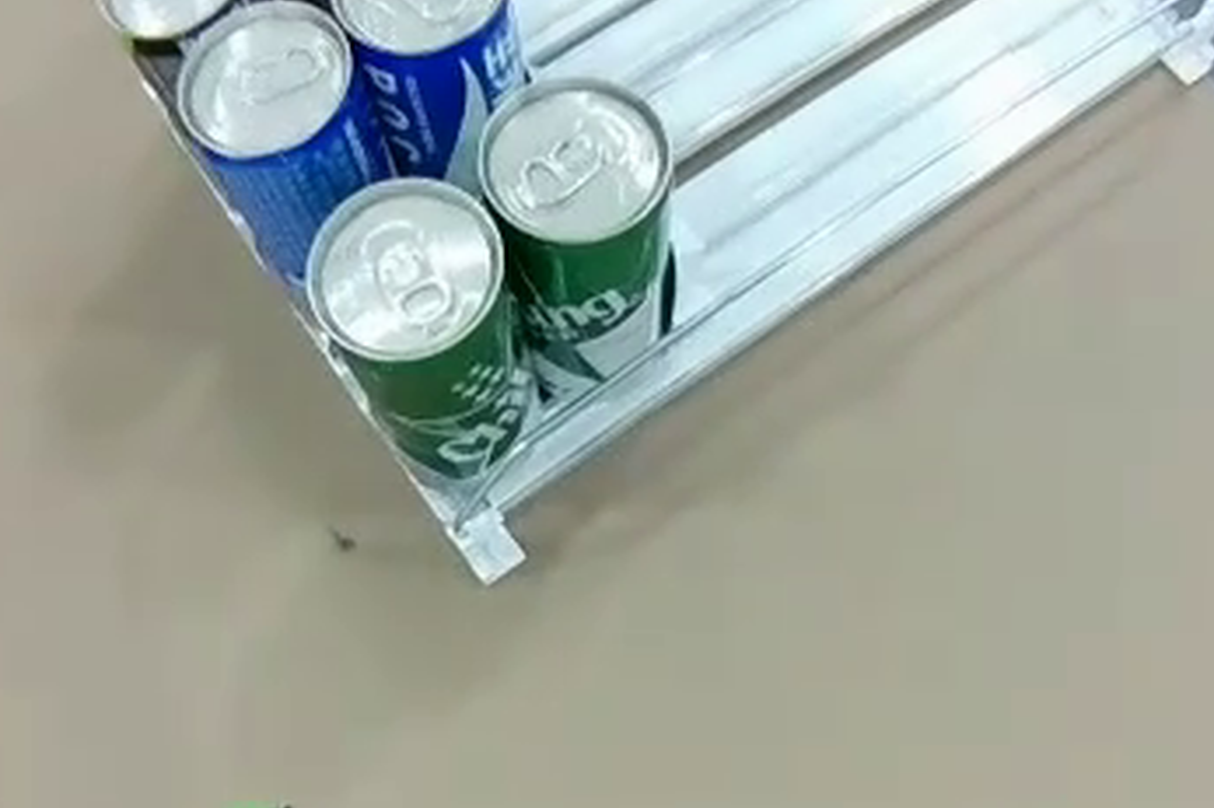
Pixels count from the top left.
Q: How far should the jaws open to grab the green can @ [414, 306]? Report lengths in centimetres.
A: It measures about 4.4cm.
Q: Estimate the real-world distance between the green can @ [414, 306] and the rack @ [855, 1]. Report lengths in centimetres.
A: My estimate is 27.8cm.
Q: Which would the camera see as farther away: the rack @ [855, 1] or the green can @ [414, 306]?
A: The rack is deeper.
